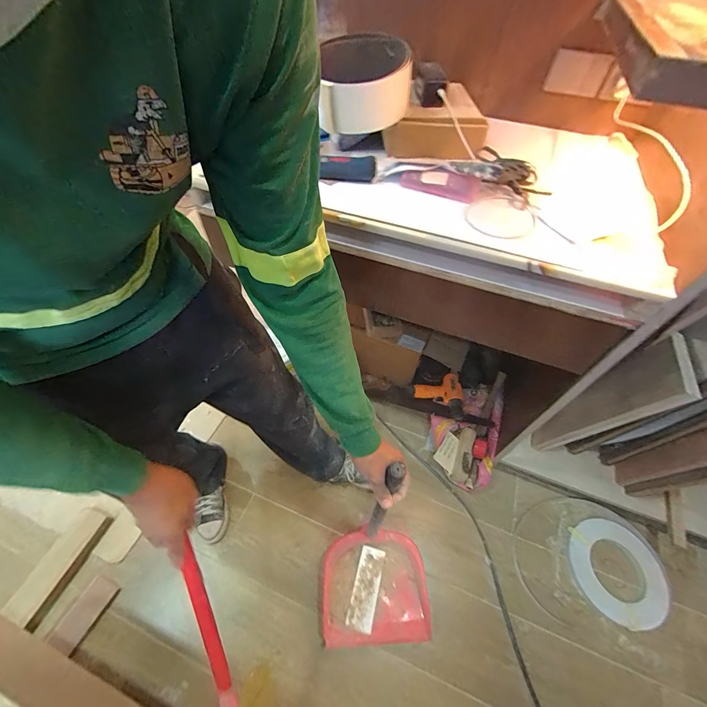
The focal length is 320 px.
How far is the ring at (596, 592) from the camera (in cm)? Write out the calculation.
Opposite edges: (591, 518), (647, 630)
Physical size ≈ 37.9 cm
Apparent size = √((647 − 591)² + (630 − 518)²) = 125 px
Distance = focal length × physical size / apparent size = 320 × 37.9 / 125 = 97.0 cm
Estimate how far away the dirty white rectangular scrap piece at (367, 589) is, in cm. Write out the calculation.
Opposite edges: (374, 546), (357, 631)
Physical size ≈ 23.8 cm
Apparent size = √((374 − 357)² + (631 − 546)²) = 87 px
Distance = focal length × physical size / apparent size = 320 × 23.8 / 87 = 87.5 cm
